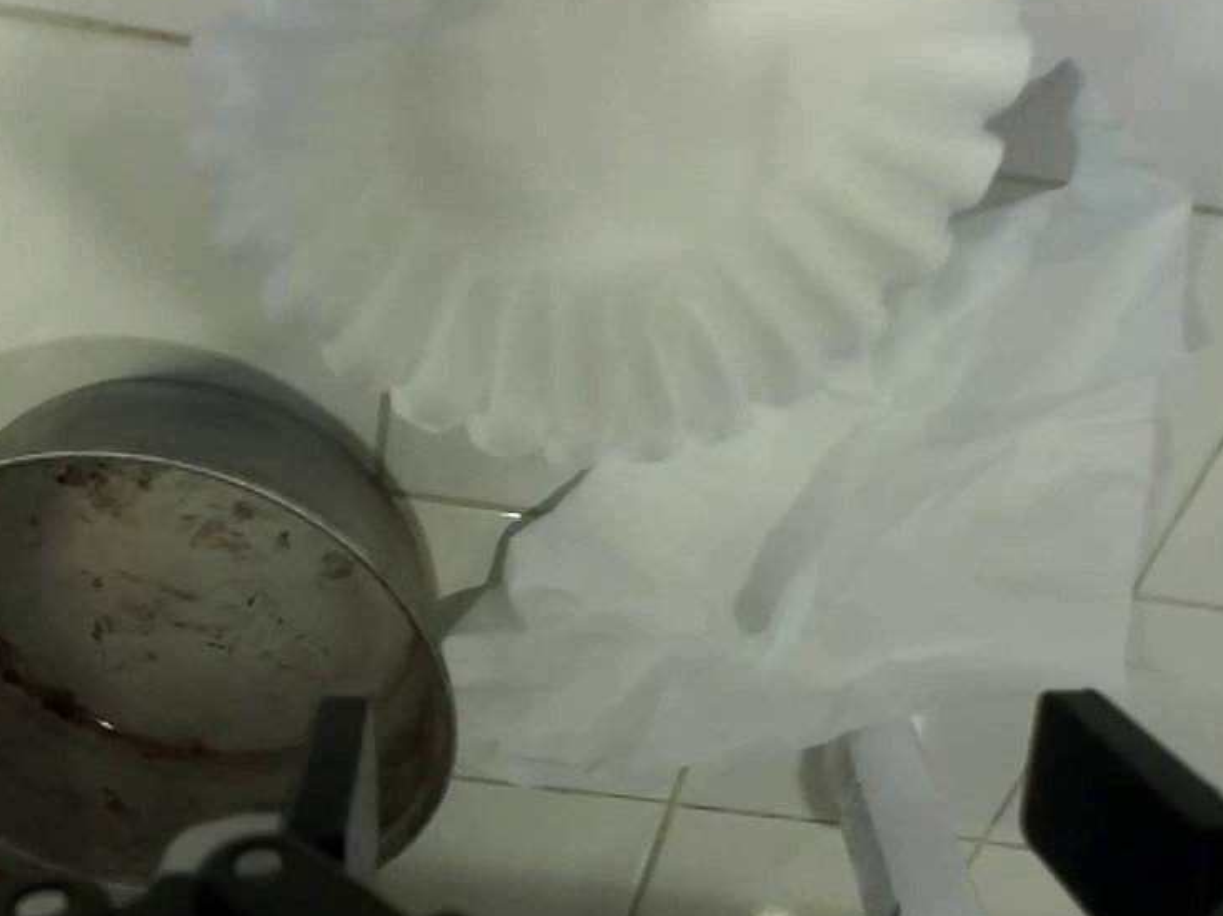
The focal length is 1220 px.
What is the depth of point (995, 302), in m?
0.281
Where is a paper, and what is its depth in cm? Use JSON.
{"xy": [857, 565], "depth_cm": 34.4}
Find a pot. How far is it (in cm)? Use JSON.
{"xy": [145, 582], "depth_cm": 36.1}
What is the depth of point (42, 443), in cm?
27.9
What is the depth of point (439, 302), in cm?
27.3
